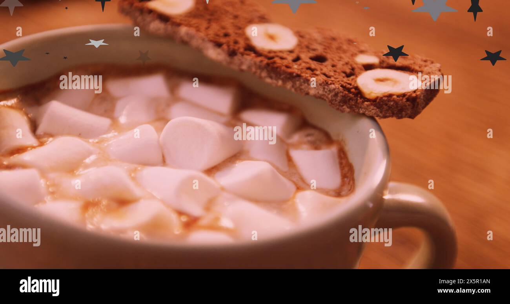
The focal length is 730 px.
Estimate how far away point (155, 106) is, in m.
0.191
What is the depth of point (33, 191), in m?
0.150
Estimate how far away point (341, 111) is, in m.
0.177
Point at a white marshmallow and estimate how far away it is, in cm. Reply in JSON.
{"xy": [56, 155], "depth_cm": 16.3}
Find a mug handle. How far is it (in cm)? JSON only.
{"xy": [423, 219], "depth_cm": 15.5}
